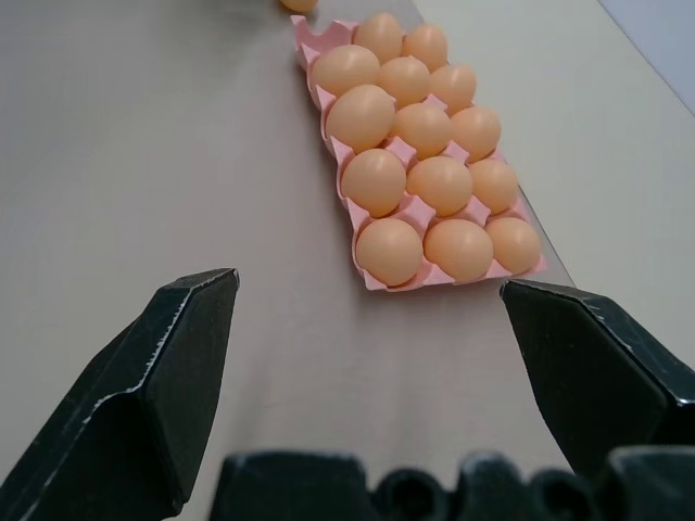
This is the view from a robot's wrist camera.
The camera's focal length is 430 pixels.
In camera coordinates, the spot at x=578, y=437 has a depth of 74 mm.
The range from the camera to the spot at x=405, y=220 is 264 mm.
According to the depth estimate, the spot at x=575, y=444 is 75 mm from the camera.
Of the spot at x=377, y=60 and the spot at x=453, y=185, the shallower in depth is the spot at x=453, y=185.
